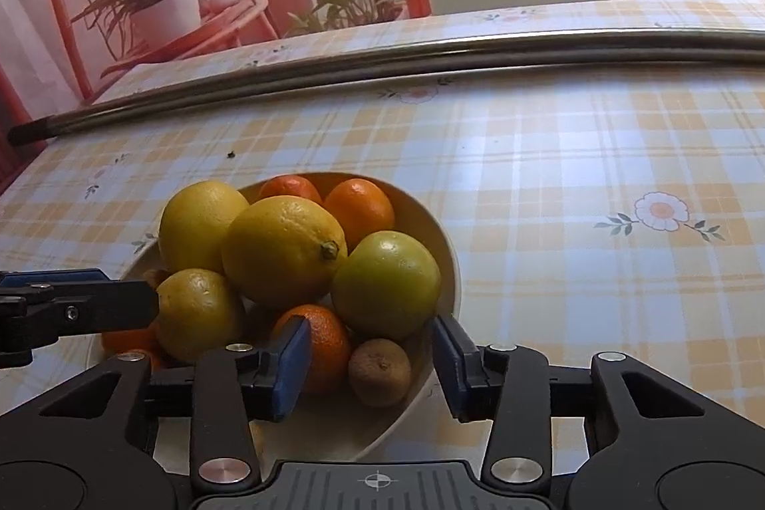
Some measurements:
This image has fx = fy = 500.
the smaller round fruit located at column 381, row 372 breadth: 25 millimetres
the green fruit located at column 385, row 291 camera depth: 198 millimetres
